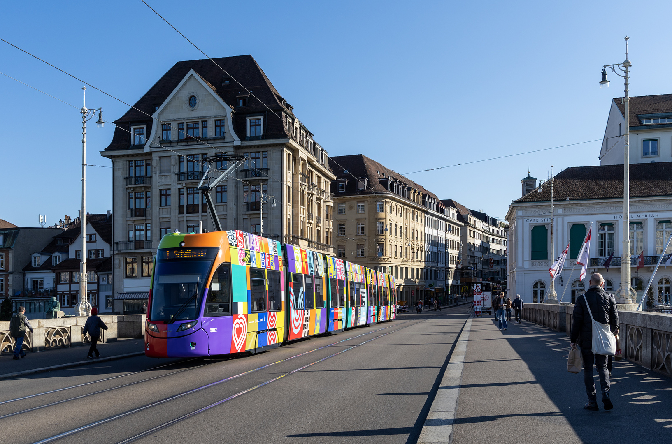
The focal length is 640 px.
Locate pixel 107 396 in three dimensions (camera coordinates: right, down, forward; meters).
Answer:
(-3.73, 2.85, 10.52)

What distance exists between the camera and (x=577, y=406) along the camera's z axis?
8.66 m

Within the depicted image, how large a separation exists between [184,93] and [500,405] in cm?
5231

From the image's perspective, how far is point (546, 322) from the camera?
29.0m

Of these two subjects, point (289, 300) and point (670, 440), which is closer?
point (670, 440)

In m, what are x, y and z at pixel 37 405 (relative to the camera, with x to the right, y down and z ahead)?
(-4.54, 2.80, 9.78)

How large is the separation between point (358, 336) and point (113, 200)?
132 ft

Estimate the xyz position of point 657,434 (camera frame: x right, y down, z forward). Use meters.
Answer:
(3.49, 2.31, 7.00)

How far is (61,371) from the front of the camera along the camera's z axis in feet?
49.7

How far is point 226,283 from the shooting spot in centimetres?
1550

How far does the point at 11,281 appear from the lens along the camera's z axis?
78.3 metres

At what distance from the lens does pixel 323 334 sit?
1111 inches

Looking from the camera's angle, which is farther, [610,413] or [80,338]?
[80,338]

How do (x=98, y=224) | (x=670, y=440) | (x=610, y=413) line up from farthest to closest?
(x=98, y=224) > (x=610, y=413) > (x=670, y=440)

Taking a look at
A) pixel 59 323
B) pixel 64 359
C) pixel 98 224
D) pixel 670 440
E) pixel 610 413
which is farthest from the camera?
pixel 98 224

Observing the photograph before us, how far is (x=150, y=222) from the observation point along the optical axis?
191 feet

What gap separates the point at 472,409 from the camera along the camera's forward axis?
852 centimetres

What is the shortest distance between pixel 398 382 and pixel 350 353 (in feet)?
20.4

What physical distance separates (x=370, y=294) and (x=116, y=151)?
110 ft

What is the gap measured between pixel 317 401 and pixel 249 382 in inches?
97.8

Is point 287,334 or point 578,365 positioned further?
point 287,334

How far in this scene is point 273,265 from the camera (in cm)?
1877

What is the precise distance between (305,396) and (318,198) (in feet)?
184
